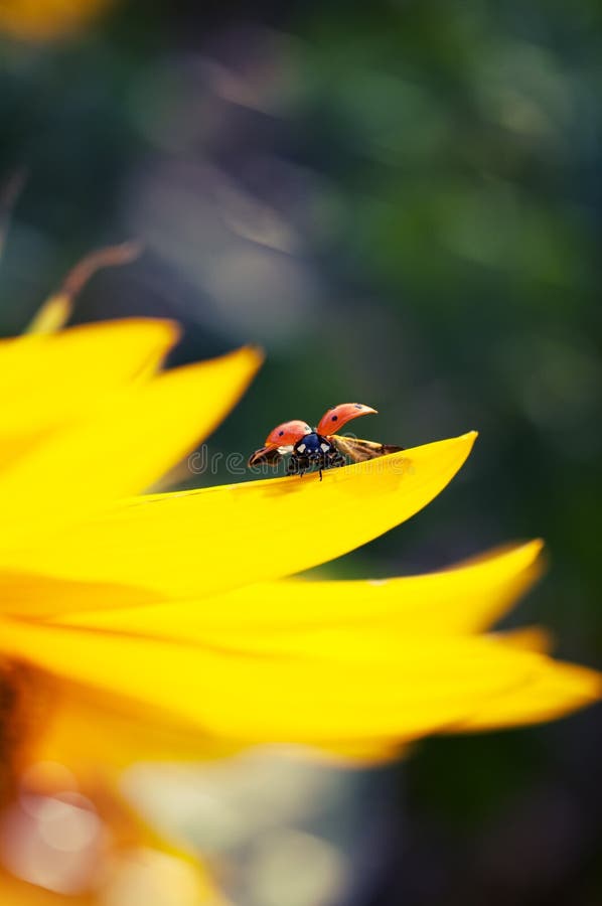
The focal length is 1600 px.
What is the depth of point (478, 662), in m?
0.138
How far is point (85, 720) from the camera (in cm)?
15.6
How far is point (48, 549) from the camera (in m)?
0.124
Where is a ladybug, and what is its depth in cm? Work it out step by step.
Pixel: (319, 443)
Endpoints: (249, 457), (402, 447)
Size in pixels = sqrt((402 - 249)^2 + (457 - 447)^2) = 153 px
Real size ≈ 1.3 cm
Depth = focal length * real size / size in pixels = 1600 * 1.3 / 153 = 13.6 cm
